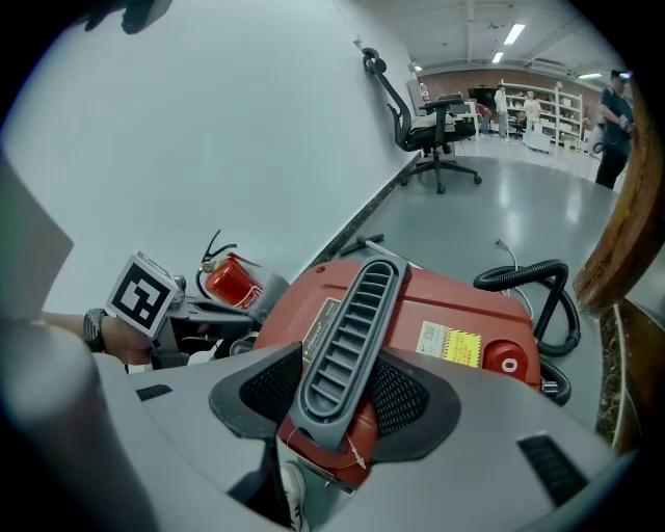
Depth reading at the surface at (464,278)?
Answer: 522 mm
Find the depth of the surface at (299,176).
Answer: 621 mm
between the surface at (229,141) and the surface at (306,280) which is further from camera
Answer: The surface at (229,141)
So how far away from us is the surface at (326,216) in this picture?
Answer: 791 mm
